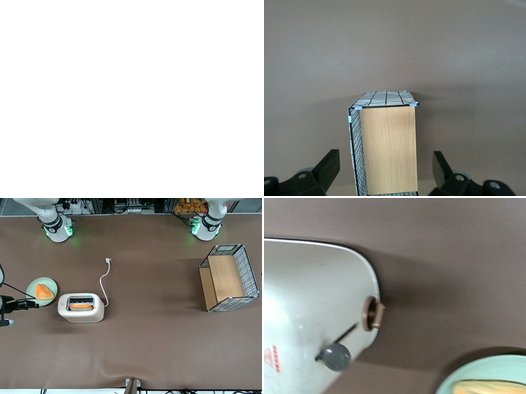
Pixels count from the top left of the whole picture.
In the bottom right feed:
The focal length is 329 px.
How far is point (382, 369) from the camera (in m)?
0.431
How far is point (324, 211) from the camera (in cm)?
38.8
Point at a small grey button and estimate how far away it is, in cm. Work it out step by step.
Pixel: (338, 357)
Edges: (324, 349), (349, 365)
Size in the image = √((349 − 324)² + (365 − 349)²) = 30 px
True size ≈ 2.4 cm
Distance from the camera = focal length × true size / size in the image = 329 × 2.4 / 30 = 26.3 cm
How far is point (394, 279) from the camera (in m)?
0.389
